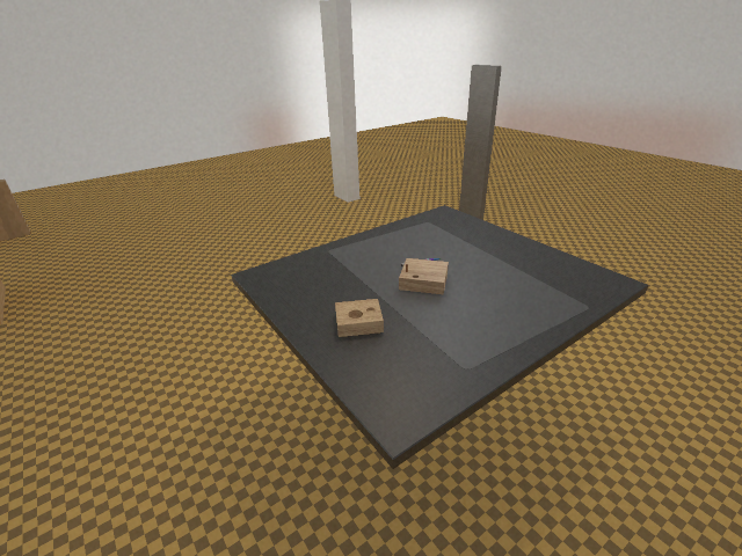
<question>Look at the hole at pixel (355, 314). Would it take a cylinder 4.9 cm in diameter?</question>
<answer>no</answer>
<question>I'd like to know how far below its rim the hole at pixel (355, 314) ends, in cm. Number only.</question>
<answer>1.7</answer>
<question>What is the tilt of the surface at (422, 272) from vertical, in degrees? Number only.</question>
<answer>89</answer>
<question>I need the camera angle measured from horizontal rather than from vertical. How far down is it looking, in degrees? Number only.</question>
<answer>31</answer>
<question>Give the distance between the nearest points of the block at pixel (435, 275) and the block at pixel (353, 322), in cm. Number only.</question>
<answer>10.8</answer>
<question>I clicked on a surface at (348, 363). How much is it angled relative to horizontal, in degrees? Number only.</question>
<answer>0</answer>
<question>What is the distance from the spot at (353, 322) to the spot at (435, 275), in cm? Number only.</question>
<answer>28.9</answer>
